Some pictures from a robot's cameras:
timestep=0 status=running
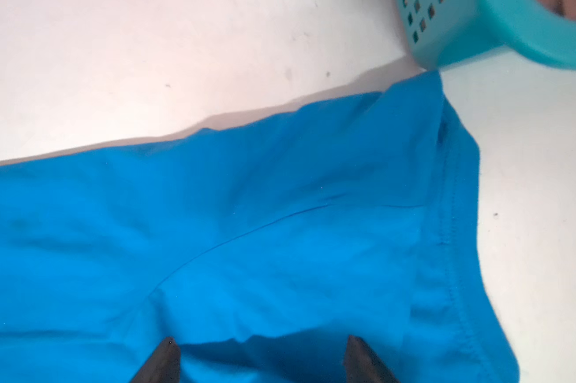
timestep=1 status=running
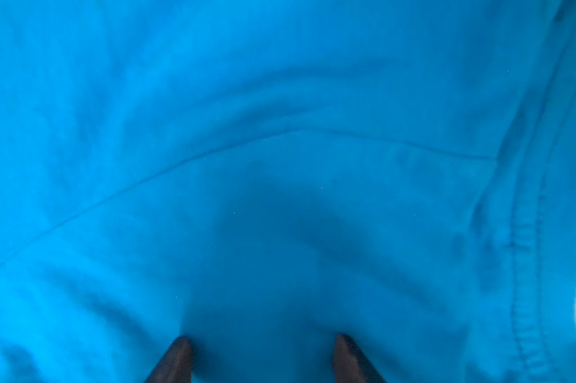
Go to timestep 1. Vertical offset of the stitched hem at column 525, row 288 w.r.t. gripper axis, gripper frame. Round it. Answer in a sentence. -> In the wrist camera image, the vertical offset of the stitched hem at column 525, row 288 from the gripper's pointing line is 2 centimetres up.
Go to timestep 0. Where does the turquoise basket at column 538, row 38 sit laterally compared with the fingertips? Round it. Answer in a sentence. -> The horizontal offset in the image from the tool tip to the turquoise basket at column 538, row 38 is 9 centimetres to the right.
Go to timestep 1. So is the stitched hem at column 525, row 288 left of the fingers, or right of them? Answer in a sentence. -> To bring the tool in line with the stitched hem at column 525, row 288, nudge it right.
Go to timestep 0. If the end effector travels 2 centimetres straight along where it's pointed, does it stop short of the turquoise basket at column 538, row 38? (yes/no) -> yes
